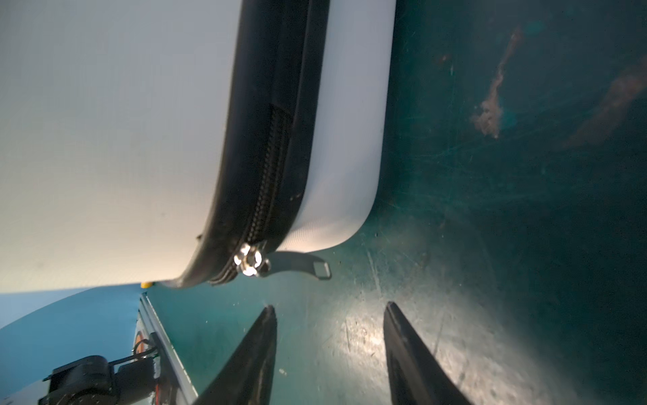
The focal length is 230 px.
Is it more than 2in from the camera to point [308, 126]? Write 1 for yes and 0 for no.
1
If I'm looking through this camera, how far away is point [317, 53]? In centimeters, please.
Depth: 10.1cm.
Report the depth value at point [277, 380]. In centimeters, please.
That's 22.2cm.
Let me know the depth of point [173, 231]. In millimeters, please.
Looks like 81mm.
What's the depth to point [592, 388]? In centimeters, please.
Looks like 9.3cm.
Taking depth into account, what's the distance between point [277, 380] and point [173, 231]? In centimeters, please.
~21.5cm
